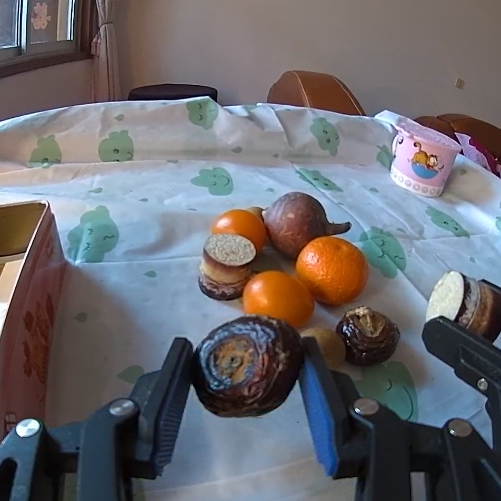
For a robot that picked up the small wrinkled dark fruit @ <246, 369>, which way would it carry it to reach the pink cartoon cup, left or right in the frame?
right
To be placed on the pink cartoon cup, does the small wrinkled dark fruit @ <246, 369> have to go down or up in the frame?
up
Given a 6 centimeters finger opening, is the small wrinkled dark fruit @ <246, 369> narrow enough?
yes
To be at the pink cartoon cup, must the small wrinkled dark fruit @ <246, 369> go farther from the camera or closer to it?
farther
